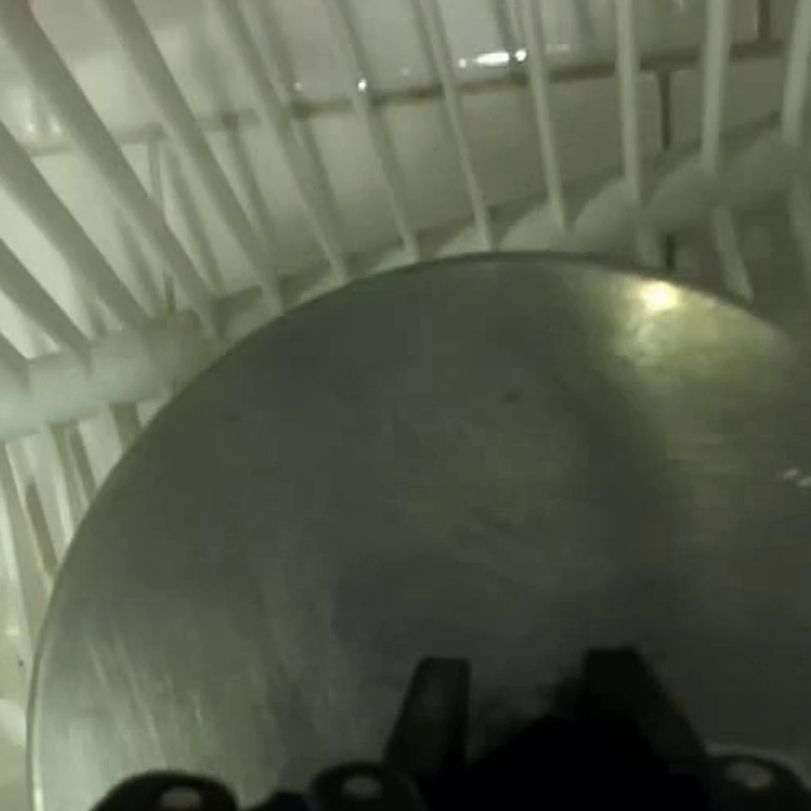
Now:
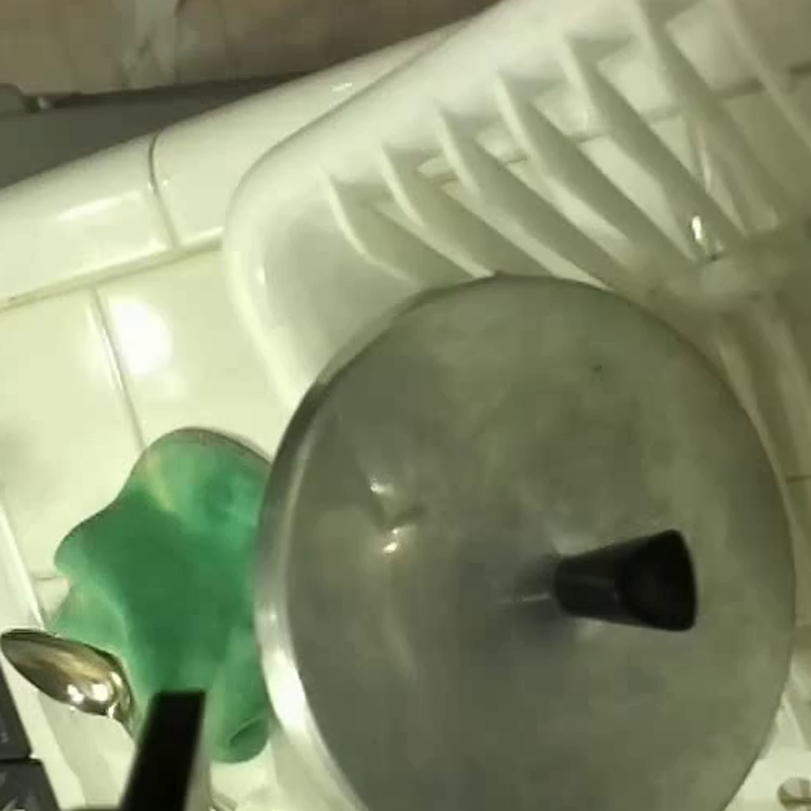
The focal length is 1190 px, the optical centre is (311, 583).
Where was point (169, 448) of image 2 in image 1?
out of view
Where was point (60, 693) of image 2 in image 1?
out of view
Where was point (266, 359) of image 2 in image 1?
out of view
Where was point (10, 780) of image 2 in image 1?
out of view
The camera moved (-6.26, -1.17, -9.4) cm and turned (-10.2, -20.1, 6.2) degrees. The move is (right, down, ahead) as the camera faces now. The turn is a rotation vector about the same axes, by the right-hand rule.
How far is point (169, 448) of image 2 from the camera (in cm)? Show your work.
In image 1: out of view, so can't triangulate
Depth ≈ 46.2 cm
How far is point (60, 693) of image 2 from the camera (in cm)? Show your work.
In image 1: out of view, so can't triangulate
Depth ≈ 53.2 cm
